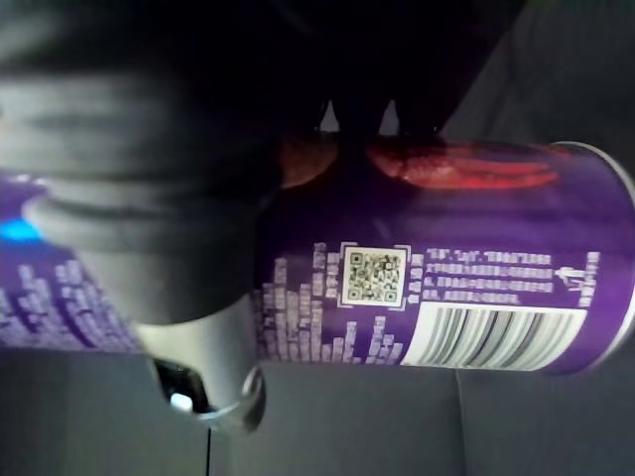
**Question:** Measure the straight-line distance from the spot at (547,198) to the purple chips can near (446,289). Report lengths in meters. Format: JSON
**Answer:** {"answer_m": 0.034}

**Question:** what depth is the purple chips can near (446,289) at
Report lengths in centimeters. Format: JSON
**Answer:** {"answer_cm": 7.3}

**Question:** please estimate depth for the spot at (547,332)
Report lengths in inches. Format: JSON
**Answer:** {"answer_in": 3.0}

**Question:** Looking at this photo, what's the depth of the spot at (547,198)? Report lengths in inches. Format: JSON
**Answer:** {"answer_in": 2.9}

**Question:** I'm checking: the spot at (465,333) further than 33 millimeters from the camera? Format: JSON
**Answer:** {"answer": true}

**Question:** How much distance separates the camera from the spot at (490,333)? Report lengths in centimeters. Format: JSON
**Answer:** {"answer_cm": 7.7}

